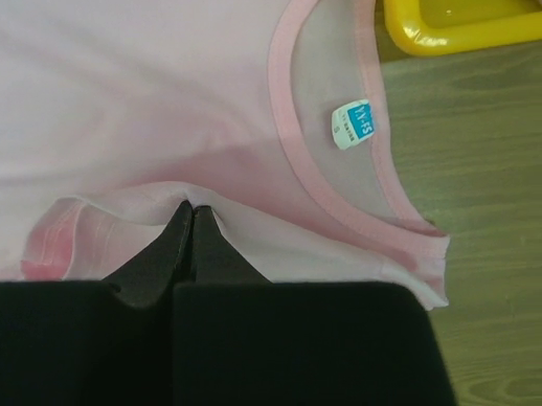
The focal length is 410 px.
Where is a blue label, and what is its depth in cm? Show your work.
Location: (360, 117)
Edge pixels: (358, 107), (367, 136)
Apparent span = √((367 - 358)² + (136 - 107)²) = 30 px
Actual span ≈ 1.9 cm
Depth = focal length × actual span / apparent span = 410 × 1.9 / 30 = 26.0 cm
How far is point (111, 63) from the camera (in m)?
0.26
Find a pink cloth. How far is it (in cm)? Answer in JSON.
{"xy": [118, 61], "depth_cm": 26.3}
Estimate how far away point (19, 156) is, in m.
0.28
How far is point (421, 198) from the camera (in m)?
0.26
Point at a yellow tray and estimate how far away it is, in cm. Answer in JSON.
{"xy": [449, 5], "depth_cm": 23.8}
